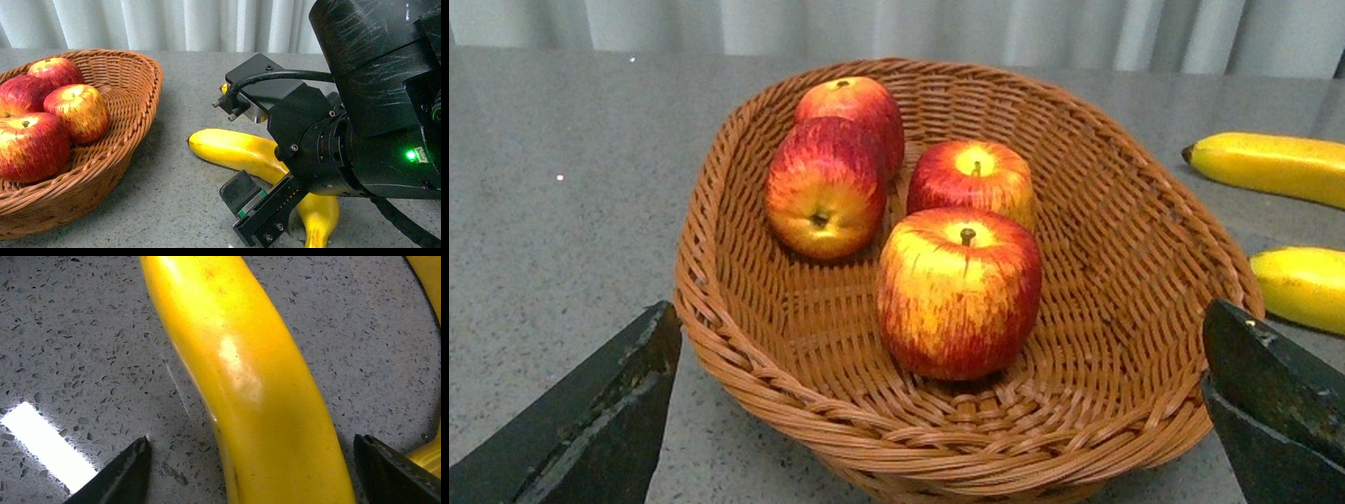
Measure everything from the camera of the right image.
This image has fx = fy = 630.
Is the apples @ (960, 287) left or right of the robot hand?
Right
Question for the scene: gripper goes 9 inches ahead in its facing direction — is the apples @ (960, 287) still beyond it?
No
